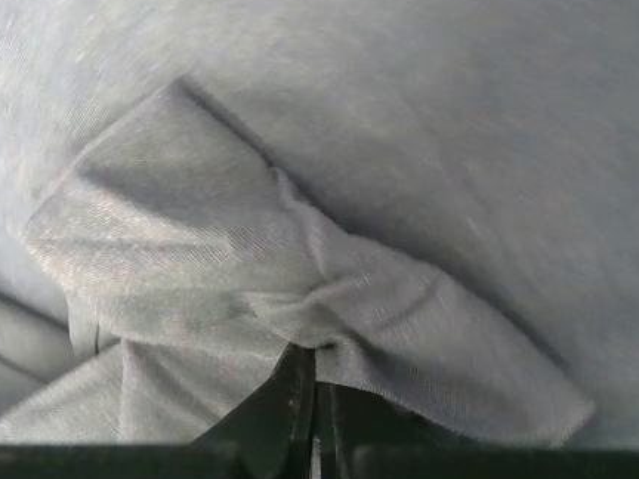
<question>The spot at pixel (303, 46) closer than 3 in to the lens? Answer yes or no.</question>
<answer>no</answer>
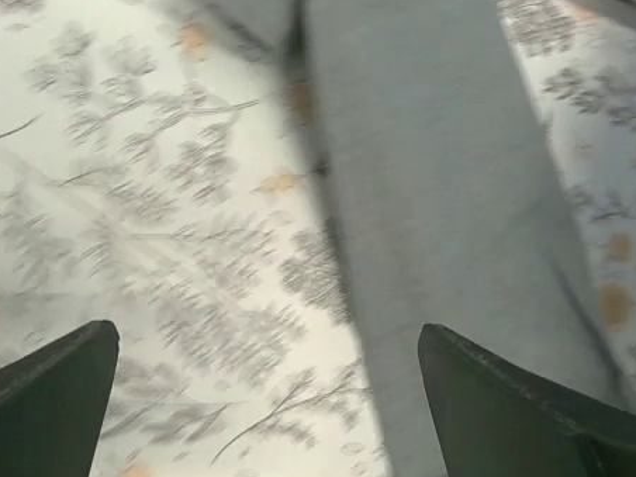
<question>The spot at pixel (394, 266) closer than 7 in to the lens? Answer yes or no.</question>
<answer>no</answer>
